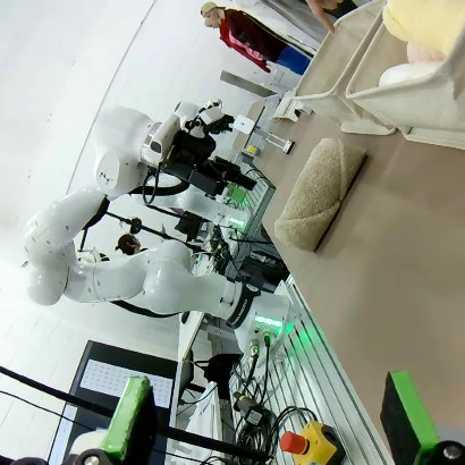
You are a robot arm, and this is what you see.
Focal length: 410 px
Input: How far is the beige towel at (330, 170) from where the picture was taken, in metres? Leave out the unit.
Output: 0.696
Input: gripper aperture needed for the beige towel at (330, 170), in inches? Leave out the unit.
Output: 3.4
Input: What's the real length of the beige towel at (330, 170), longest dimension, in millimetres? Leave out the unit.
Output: 201
